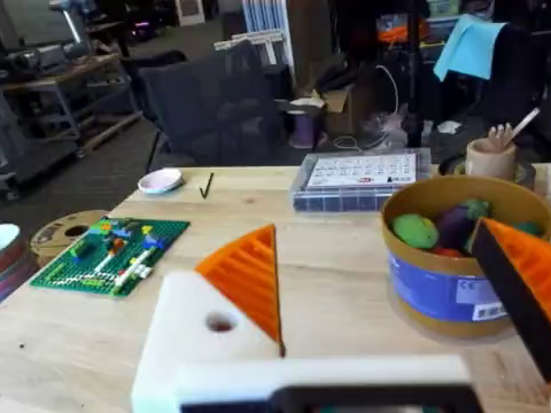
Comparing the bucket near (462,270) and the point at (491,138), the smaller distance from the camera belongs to the bucket near (462,270).
